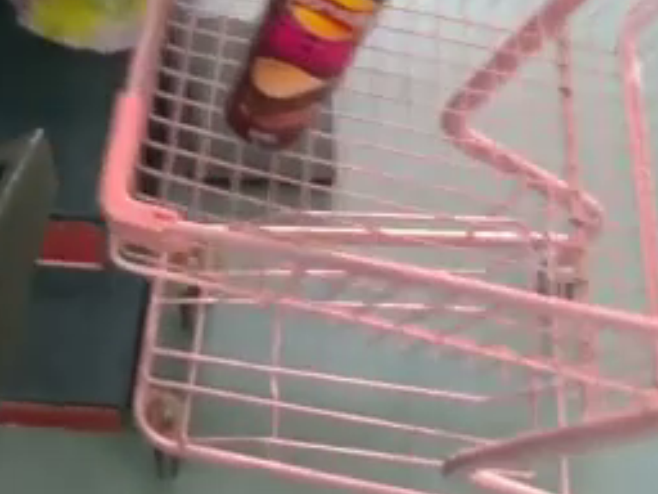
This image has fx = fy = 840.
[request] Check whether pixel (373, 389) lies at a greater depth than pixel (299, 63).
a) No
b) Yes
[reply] b
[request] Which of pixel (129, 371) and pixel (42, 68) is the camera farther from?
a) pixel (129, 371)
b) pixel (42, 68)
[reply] a
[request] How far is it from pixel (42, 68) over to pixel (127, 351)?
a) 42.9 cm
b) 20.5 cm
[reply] a
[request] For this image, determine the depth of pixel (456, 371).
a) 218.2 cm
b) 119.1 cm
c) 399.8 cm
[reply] b
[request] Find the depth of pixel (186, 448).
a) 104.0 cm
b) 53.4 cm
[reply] a
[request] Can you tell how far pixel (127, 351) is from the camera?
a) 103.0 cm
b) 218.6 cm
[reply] a
